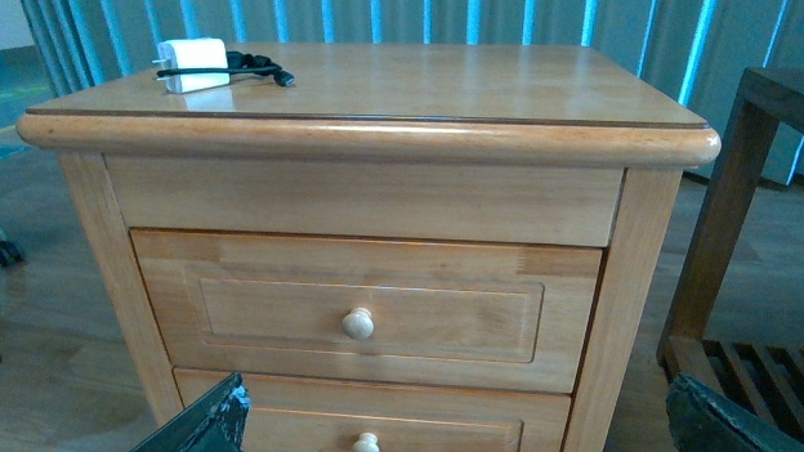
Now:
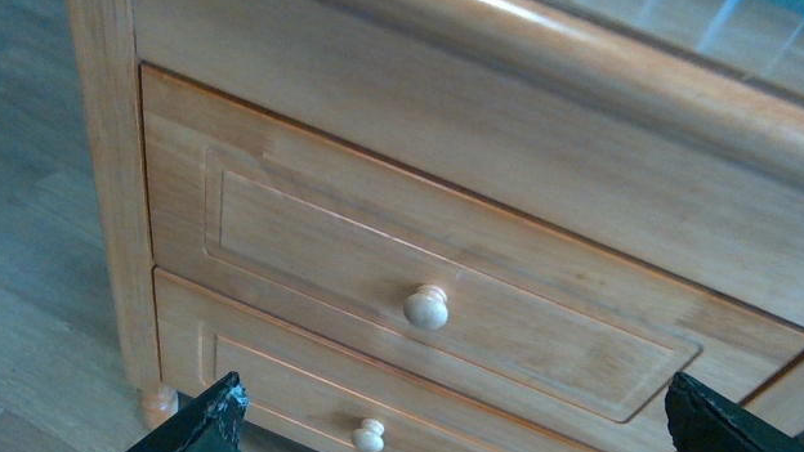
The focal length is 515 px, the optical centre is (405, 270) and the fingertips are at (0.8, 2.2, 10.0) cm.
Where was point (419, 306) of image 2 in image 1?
[350, 323]
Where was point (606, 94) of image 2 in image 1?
[391, 153]
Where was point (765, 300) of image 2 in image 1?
[556, 237]
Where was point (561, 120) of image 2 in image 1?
[380, 175]
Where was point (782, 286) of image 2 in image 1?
[560, 225]
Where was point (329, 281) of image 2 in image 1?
[292, 331]
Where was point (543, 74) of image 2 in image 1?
[353, 154]
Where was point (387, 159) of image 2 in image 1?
[293, 234]
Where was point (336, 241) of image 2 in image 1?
[286, 300]
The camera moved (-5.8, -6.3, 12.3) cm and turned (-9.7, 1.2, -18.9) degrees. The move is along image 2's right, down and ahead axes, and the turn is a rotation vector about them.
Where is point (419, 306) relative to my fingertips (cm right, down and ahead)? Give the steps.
Match in image 1: (350, 323)
Lens distortion: small
With the camera's turn undone = (350, 323) rotated by (9.7, -1.2, 18.9) degrees = (339, 215)
Shift in y = 215 - 306 = -91 px
Pixels from centre = 215 - 270 = -55 px
Depth = (focal length × move down - pixels from centre × move ahead) / shift = (515 × (-6.3) - (-55) × 12.3) / (-91) = (-3244.5 - (-676.5)) / (-91) = -2568 / (-91) = 28.2 cm
Right of the camera = (x - centre x) × depth / focal length = (419 - 405) × 28.2 / 515 = 0.8 cm
Down from the camera = (y - centre y) × depth / focal length = (306 - 270) × 28.2 / 515 = 2.0 cm
Offset = (right, down, depth) - fingertips = (0.8, 2.0, 28.2) - (0.8, 2.2, 10.0) = (0.0, -0.2, 18.2) cm
If I closed now, would that point be between the fingertips? no
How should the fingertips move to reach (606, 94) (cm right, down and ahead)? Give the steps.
Match in image 1: (391, 153)
Lens distortion: small
With the camera's turn undone = (391, 153) rotated by (9.7, -1.2, 18.9) degrees = (435, 58)
Shift in x = 435 - 606 = -171 px
Pixels from centre = 435 - 405 = 30 px
Depth = (focal length × move right - pixels from centre × move ahead) / shift = (515 × (-5.8) - 30 × 12.3) / (-171) = (-2987 - 369) / (-171) = -3356 / (-171) = 19.6 cm
Right of the camera = (x - centre x) × depth / focal length = (606 - 405) × 19.6 / 515 = 7.6 cm
Down from the camera = (y - centre y) × depth / focal length = (94 - 270) × 19.6 / 515 = -6.7 cm
Offset = (right, down, depth) - fingertips = (7.6, -6.7, 19.6) - (0.8, 2.2, 10.0) = (6.8, -8.9, 9.6) cm
If I closed now, would that point be between the fingertips? no
